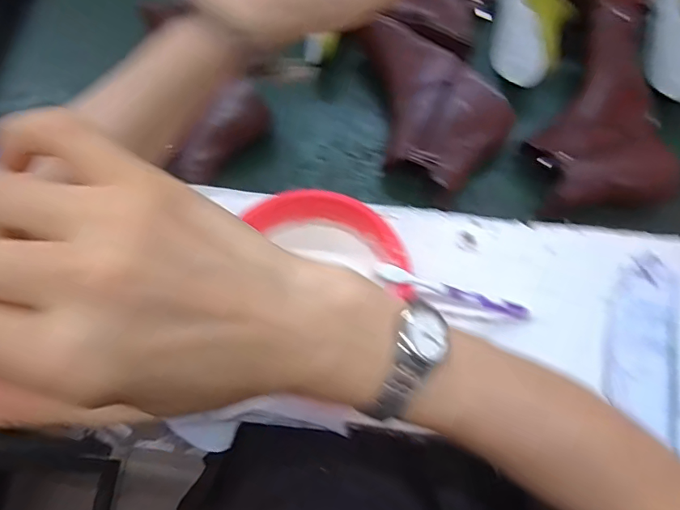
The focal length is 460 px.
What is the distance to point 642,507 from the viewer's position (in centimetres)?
21.6

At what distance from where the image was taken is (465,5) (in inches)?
25.29

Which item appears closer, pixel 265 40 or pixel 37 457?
pixel 265 40

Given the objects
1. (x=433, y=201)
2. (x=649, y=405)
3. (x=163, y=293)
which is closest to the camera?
(x=163, y=293)

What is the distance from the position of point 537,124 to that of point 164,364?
0.596 meters

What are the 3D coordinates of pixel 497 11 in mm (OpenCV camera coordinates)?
(223, -345, 652)

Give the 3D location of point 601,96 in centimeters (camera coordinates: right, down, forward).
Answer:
(33.3, -20.1, 58.6)

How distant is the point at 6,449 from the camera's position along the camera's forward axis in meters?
1.042

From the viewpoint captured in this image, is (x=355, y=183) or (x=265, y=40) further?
(x=355, y=183)

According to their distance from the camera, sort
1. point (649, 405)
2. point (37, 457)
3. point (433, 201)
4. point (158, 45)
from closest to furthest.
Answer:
point (158, 45), point (649, 405), point (433, 201), point (37, 457)

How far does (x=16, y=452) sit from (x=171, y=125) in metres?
1.171

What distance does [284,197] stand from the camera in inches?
18.34

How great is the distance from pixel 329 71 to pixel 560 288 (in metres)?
0.402

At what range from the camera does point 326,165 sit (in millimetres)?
633

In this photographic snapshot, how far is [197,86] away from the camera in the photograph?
23.4cm

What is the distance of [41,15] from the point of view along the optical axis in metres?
0.832

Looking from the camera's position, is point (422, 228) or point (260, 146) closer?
point (422, 228)

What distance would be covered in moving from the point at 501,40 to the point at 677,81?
0.225 metres

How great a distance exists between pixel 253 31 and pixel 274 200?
0.850 ft

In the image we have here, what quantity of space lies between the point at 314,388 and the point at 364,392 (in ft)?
0.066

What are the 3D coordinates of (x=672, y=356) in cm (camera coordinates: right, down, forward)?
(32.8, 10.0, 45.4)

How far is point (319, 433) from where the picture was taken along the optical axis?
49.7 centimetres

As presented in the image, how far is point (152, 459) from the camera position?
1.169 meters
